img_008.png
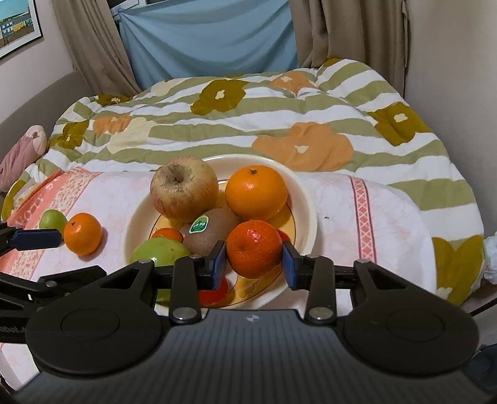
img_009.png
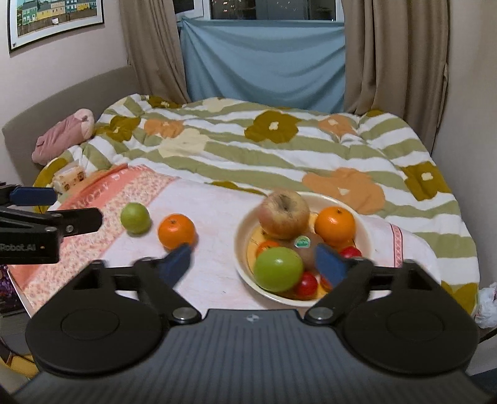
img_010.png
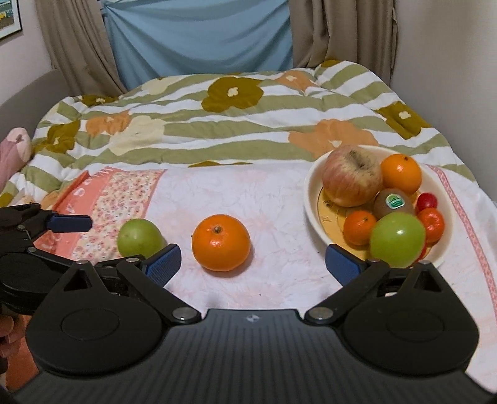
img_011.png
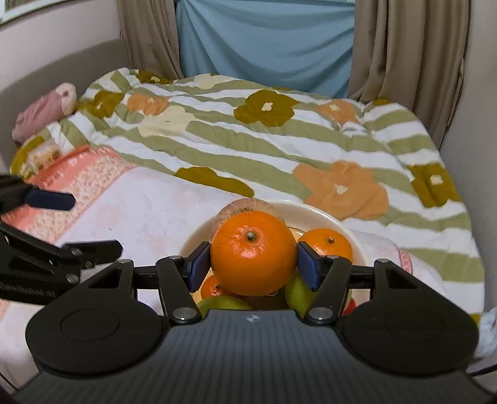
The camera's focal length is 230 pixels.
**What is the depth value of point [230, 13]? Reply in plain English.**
Looks like 112.3 cm.

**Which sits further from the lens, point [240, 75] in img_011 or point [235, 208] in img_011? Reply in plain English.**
My answer is point [240, 75] in img_011.

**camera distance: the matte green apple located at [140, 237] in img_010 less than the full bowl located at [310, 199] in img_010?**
yes

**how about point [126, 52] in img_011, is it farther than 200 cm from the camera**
no

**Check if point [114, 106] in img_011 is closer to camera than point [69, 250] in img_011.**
no

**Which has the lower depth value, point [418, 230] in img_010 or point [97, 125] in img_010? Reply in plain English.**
The nearer one is point [418, 230] in img_010.

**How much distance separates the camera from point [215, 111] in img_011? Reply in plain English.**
91.4 cm from the camera.

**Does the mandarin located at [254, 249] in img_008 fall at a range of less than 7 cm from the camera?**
no

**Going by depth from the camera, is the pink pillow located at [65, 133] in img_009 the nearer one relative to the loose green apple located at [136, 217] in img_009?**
no

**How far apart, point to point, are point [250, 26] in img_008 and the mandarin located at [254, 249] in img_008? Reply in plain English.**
Somewhere around 142.8 cm.

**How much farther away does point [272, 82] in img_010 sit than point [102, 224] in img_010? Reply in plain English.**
The gap is 56.5 cm.

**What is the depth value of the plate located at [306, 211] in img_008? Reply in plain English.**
Somewhere near 21.1 cm.

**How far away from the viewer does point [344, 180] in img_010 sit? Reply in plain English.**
Roughly 22.5 cm from the viewpoint.

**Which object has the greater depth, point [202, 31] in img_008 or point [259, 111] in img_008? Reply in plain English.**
Point [202, 31] in img_008 is more distant.

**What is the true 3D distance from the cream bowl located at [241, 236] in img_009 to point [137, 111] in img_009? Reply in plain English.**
My estimate is 128.5 cm.

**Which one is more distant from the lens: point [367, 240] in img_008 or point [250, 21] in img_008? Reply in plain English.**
My answer is point [250, 21] in img_008.

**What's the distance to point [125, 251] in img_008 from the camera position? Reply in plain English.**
Point [125, 251] in img_008 sits about 20.5 cm away.

